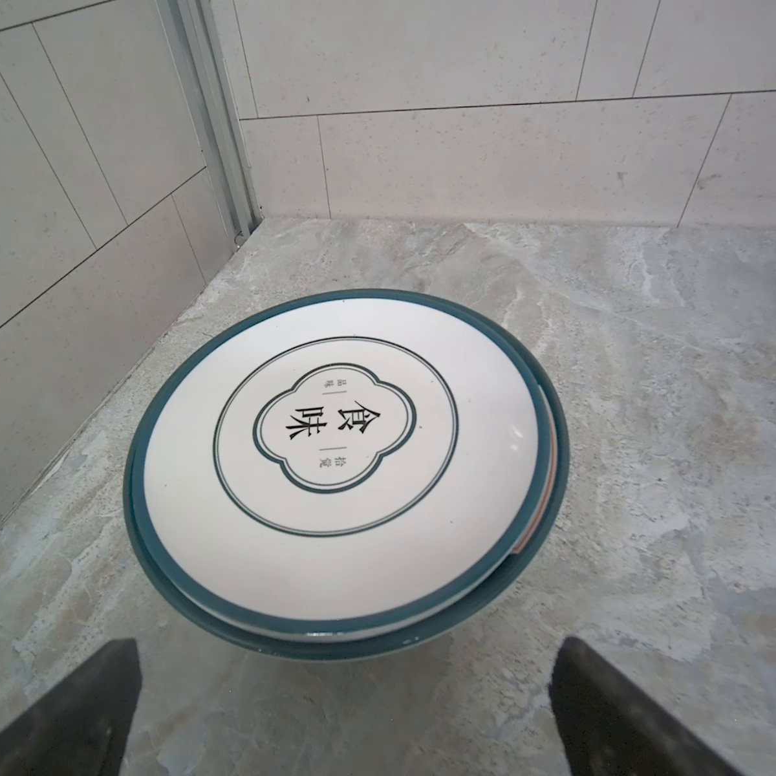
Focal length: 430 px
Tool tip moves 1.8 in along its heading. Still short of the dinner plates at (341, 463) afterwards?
yes
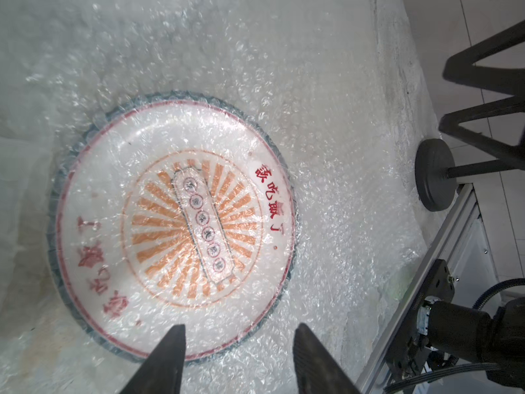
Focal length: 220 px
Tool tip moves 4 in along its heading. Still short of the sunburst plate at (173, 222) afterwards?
no
